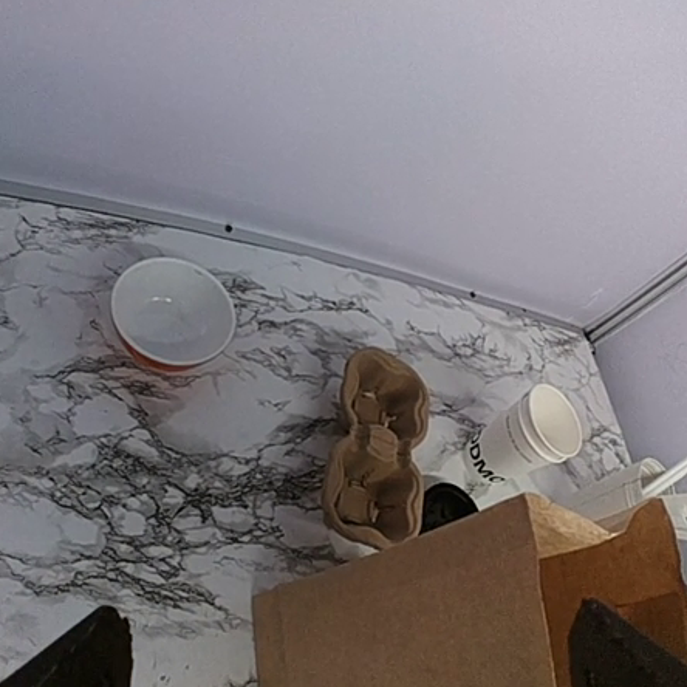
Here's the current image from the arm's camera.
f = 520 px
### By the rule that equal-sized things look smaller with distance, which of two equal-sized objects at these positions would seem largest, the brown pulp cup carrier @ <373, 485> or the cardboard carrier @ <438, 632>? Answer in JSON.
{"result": "the cardboard carrier"}

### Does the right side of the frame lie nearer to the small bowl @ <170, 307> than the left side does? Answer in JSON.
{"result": "no"}

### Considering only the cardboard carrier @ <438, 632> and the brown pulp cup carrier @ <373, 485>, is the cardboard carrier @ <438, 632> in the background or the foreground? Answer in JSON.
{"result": "the foreground"}

